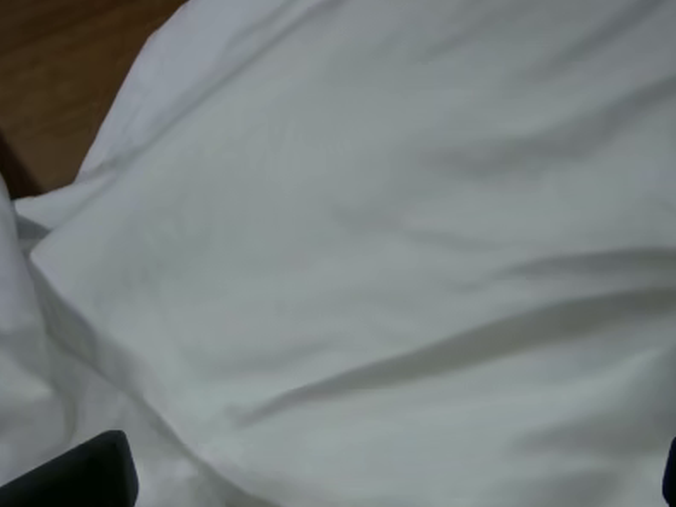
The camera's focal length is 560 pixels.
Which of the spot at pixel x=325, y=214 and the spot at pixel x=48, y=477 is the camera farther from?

the spot at pixel x=325, y=214

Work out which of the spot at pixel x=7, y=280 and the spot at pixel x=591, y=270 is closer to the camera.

the spot at pixel x=591, y=270

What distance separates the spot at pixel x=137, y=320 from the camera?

28.3 cm

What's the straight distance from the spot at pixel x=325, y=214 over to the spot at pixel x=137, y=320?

10.5 cm

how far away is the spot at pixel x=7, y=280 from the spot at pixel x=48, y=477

24.8 cm

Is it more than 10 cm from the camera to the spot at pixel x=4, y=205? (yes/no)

yes

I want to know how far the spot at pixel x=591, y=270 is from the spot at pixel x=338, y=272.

12.1 cm

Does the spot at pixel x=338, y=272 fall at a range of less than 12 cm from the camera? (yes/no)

no

